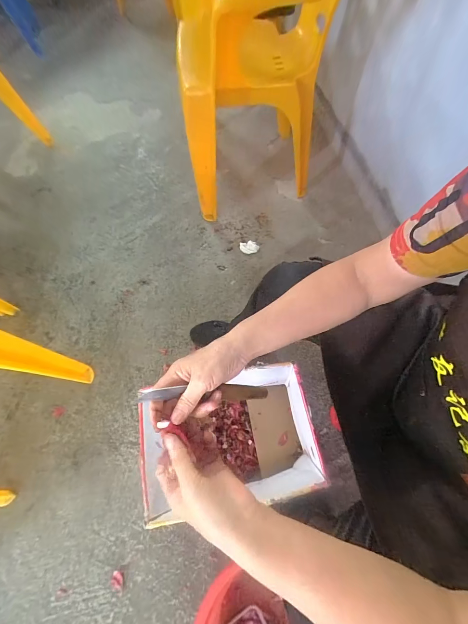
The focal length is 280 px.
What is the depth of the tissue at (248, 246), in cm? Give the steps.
Edge pixels: (239, 247), (259, 247)
Physical size ≈ 7.4 cm
Apparent size = 259 − 239 = 20 px
Depth = focal length × physical size ÷ apparent size = 280 × 7.4 ÷ 20 = 103.6 cm
